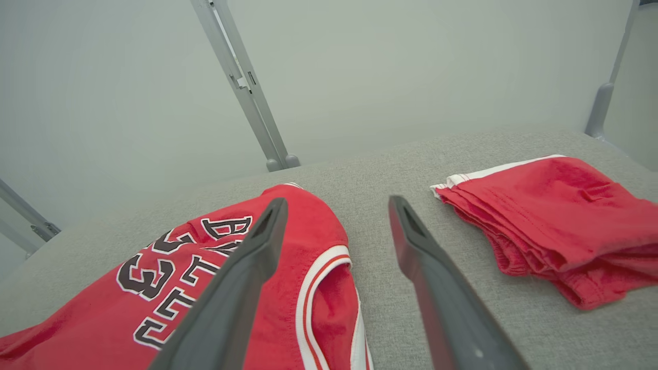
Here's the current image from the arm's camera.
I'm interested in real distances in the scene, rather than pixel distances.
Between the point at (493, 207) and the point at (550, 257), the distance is 6 centimetres.
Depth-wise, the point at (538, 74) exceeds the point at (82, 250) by 23 centimetres.
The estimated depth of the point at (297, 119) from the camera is 75 centimetres.
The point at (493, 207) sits 22 centimetres from the camera.
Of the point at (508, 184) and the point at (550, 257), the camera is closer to the point at (550, 257).
